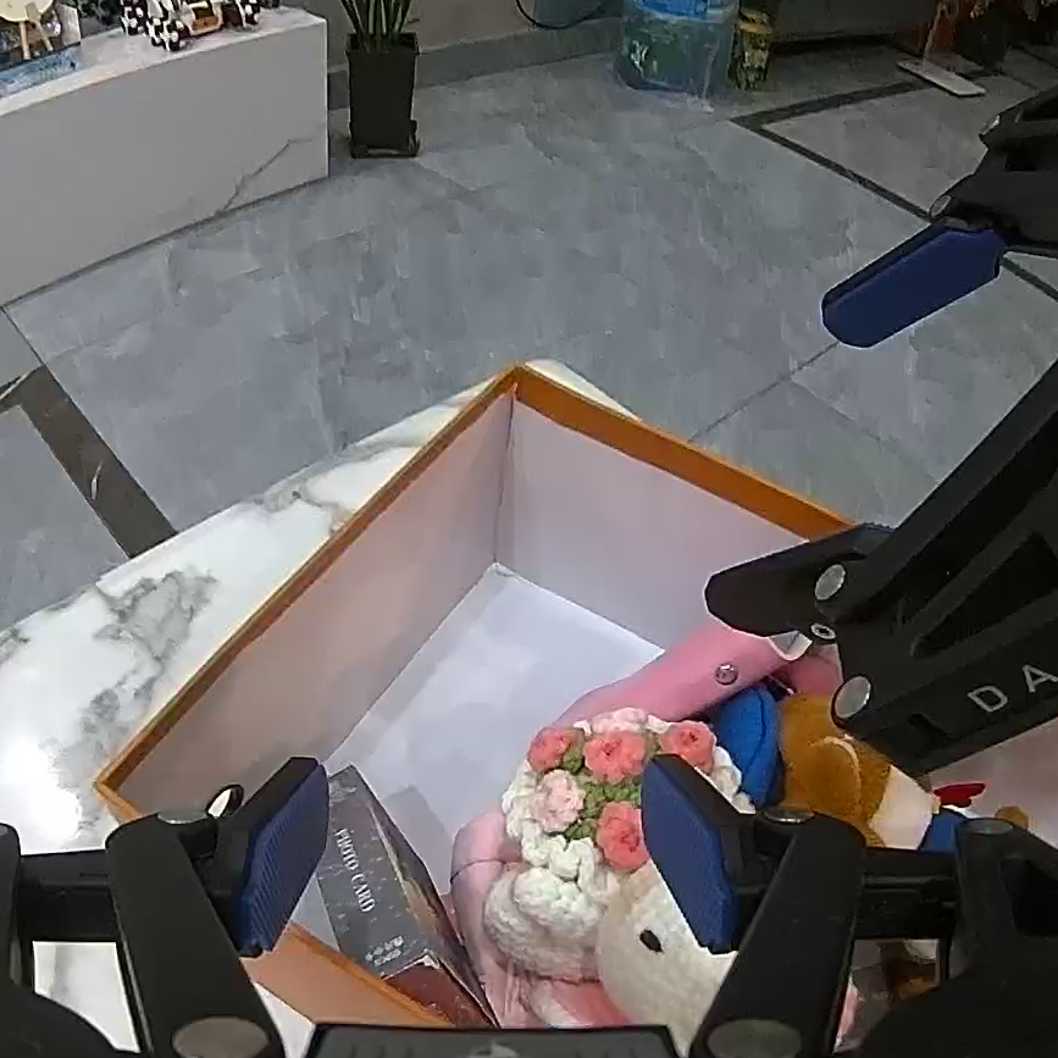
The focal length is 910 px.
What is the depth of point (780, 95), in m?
2.056
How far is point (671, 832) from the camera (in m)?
0.127
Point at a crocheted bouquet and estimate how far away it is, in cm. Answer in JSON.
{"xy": [570, 804], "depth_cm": 23.0}
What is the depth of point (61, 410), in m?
1.062
